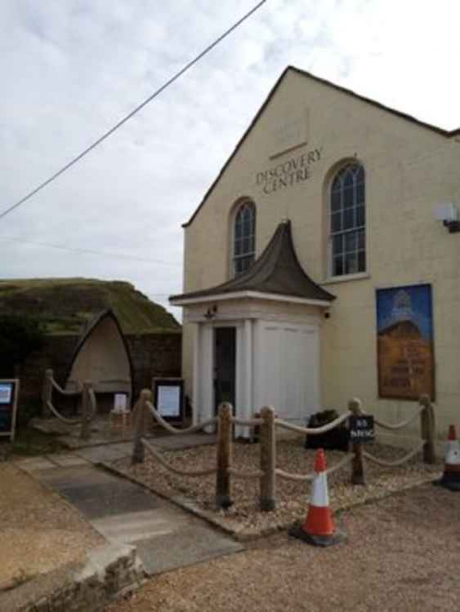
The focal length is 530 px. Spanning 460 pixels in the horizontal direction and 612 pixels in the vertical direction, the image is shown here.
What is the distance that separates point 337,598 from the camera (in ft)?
13.8

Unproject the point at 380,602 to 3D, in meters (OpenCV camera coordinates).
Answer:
(1.17, 2.31, 4.15)

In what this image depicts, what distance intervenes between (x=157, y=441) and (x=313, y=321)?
426cm

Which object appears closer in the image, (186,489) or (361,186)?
(186,489)

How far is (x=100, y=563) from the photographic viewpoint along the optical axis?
397cm

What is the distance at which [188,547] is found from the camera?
5.10 m

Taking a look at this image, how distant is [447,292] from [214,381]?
530 centimetres

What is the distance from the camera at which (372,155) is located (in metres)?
11.3

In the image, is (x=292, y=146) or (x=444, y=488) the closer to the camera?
(x=444, y=488)

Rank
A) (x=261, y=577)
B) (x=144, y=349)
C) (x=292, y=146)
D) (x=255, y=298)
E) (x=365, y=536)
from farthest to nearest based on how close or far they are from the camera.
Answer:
(x=144, y=349)
(x=292, y=146)
(x=255, y=298)
(x=365, y=536)
(x=261, y=577)

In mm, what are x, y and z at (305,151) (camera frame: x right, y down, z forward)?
(1824, -3720, 12883)

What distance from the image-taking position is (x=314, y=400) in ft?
39.1

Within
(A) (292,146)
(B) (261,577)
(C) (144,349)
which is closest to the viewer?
(B) (261,577)

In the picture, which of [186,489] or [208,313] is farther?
[208,313]

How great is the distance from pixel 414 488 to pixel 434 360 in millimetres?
3075

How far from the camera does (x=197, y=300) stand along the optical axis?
12000 mm

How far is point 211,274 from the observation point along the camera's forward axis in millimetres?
15391

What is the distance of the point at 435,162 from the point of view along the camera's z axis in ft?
33.3

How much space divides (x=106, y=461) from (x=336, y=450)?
415cm

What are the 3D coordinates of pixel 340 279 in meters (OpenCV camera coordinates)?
(2.43, -0.58, 11.75)

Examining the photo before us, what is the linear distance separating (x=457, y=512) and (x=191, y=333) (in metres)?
9.93

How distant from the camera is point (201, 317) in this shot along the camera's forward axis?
1220 centimetres

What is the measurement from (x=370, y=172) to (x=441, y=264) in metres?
2.69
